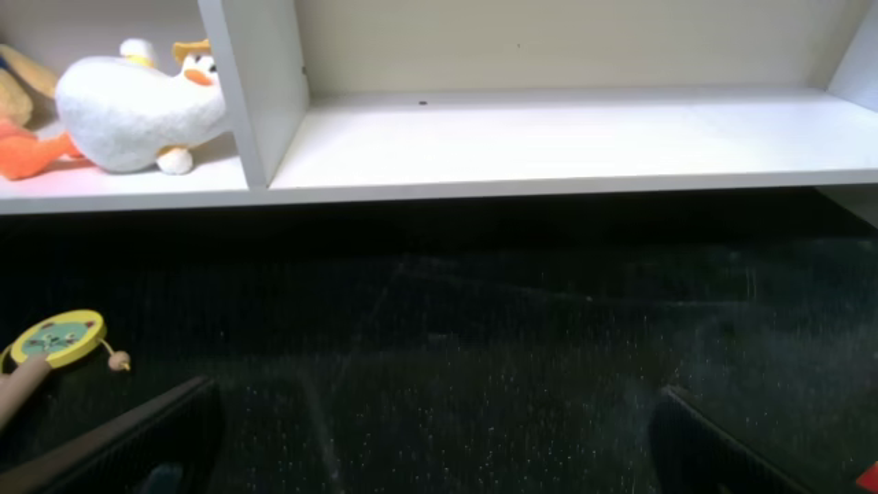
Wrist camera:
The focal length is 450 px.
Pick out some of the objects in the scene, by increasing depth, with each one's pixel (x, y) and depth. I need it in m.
- white duck plush toy: [124, 114]; 0.283 m
- yellow rattle drum: [63, 339]; 0.291 m
- white shelf: [217, 179]; 0.305 m
- white shelf: [497, 143]; 0.350 m

